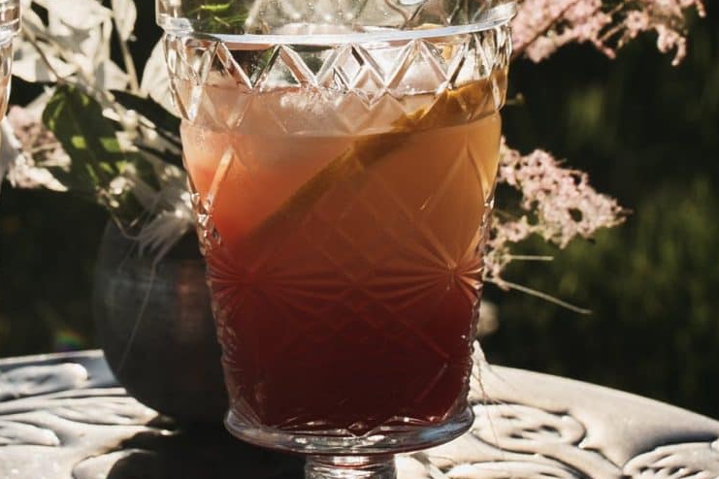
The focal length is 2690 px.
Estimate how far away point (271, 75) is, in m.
0.616
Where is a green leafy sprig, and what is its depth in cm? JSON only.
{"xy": [92, 45], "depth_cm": 72.3}
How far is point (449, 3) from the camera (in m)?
0.623
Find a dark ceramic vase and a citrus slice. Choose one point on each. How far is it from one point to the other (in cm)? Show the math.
Dark ceramic vase: pixel (159, 326), depth ≈ 74.5 cm
Citrus slice: pixel (378, 149), depth ≈ 61.5 cm
Gap across the image ≈ 7.5 cm
Depth gap = 74.5 − 61.5 = 13.0 cm
Distance = √(gap across the image² + depth gap²) = √(7.5² + 13.0²) = 15.0 cm
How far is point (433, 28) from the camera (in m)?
0.622
